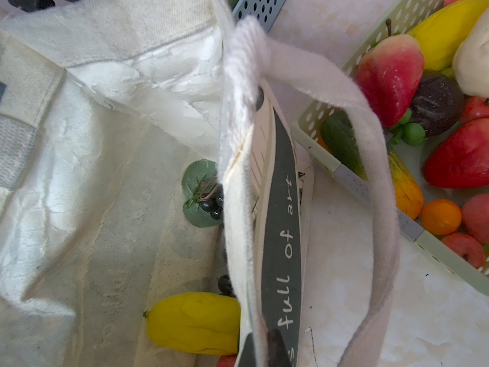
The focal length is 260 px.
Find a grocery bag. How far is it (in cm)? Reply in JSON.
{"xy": [55, 240], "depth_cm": 18.2}
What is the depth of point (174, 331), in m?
0.24
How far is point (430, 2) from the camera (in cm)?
29.2
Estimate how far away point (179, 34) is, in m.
0.13
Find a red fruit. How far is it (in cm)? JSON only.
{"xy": [390, 69], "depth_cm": 23.0}
